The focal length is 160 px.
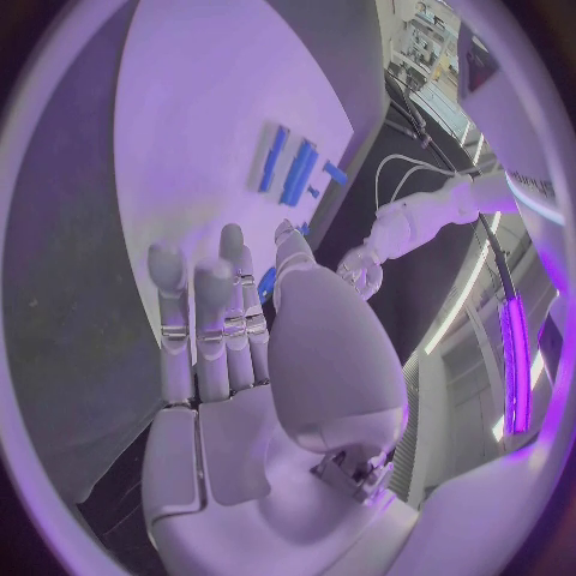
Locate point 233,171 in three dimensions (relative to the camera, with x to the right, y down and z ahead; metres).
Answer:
(-0.040, -0.077, 0.117)

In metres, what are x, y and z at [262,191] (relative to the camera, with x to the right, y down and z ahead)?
(-0.020, -0.076, 0.148)

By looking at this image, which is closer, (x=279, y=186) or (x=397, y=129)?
(x=279, y=186)

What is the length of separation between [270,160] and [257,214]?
0.07 metres

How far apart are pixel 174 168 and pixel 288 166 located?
0.11 meters

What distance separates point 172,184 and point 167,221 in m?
0.02

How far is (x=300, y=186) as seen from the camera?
16.8 centimetres

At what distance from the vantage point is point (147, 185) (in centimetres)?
6.6

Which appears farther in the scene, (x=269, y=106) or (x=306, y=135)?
(x=306, y=135)

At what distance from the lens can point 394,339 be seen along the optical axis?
103.8 centimetres

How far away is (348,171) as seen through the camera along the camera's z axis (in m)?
0.45

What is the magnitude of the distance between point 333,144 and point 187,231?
0.26 metres

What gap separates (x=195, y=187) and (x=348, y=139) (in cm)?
34.1

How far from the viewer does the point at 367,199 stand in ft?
2.15

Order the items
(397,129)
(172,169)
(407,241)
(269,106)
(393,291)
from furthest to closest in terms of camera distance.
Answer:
(393,291) → (397,129) → (407,241) → (269,106) → (172,169)

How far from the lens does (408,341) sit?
3.252 ft

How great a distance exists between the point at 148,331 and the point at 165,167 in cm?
13.0

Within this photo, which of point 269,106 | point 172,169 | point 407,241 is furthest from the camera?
point 407,241

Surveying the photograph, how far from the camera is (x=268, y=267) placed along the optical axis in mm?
337

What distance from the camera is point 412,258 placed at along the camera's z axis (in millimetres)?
825

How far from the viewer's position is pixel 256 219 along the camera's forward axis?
193mm

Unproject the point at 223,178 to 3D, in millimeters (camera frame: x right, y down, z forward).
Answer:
(-47, -70, 113)

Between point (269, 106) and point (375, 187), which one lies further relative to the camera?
point (375, 187)
